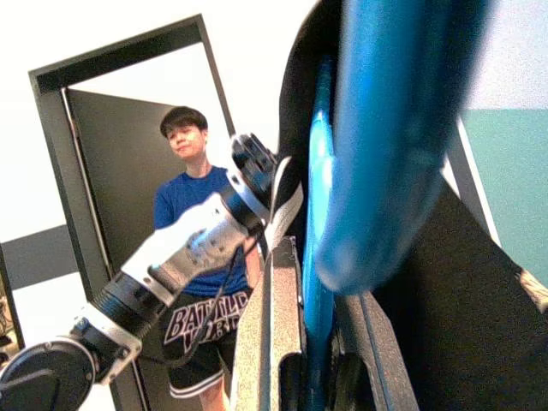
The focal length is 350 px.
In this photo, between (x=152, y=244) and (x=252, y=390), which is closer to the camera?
(x=252, y=390)

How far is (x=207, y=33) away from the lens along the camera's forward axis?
1.379 metres

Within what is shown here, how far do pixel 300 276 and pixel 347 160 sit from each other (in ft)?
0.135

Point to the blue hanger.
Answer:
(321, 257)

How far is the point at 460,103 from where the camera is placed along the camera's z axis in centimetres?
4.5

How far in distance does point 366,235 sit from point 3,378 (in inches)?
13.77

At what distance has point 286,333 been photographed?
2.60 inches

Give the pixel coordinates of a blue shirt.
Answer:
[224, 279]

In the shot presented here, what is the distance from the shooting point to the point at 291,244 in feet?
0.296

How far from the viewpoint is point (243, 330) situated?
0.229 feet

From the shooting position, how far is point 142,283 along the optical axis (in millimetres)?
323

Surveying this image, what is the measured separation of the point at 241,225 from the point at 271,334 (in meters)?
0.266

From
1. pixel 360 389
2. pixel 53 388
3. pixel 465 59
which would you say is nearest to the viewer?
pixel 465 59

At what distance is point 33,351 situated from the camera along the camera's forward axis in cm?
28.4

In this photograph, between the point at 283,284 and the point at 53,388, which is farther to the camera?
the point at 53,388

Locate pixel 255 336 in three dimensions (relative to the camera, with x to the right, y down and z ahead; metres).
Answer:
(-0.003, 0.029, 0.068)

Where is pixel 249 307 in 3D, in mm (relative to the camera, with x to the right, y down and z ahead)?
(-5, 25, 75)

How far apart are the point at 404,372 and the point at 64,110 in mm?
1713

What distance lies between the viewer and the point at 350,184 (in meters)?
0.047
